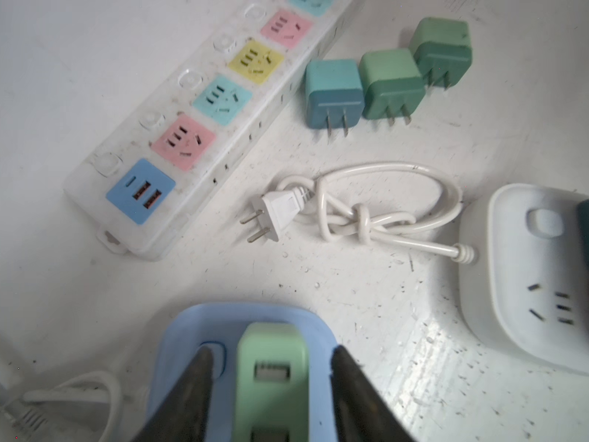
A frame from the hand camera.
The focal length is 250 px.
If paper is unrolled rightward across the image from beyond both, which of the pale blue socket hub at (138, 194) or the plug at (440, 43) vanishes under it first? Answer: The pale blue socket hub.
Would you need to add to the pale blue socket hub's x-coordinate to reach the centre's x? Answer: Yes.
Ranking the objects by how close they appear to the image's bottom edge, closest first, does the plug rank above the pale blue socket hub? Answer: No.
